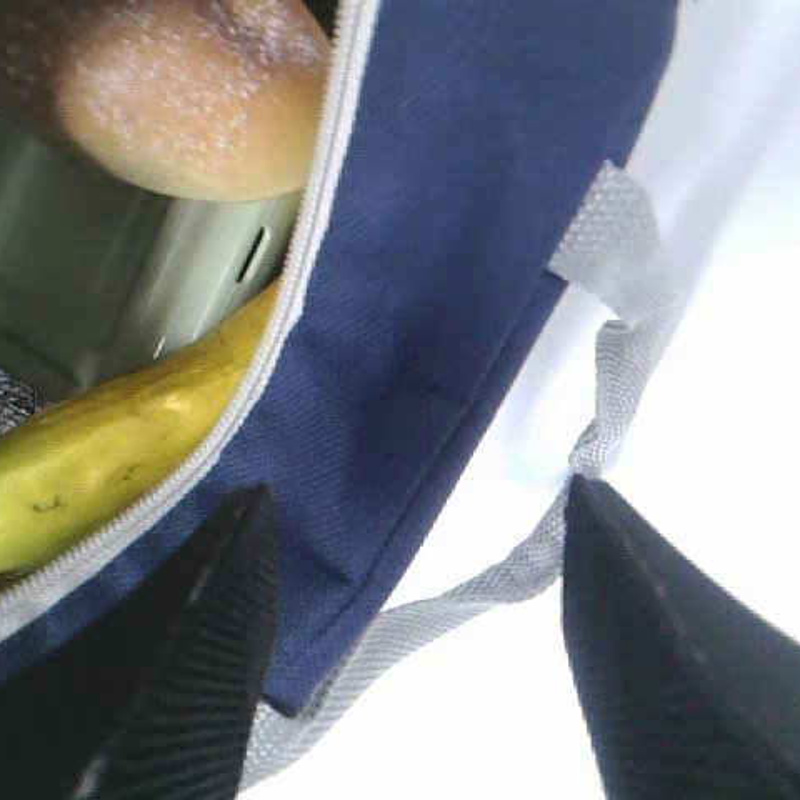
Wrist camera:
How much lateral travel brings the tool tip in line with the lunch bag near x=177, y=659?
left 2.3 centimetres
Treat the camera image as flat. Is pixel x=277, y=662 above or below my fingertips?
below
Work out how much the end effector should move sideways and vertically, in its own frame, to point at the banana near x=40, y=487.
left 9.4 centimetres, down 4.1 centimetres
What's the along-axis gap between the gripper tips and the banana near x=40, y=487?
8.2 centimetres
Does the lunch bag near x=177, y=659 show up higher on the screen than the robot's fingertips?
no
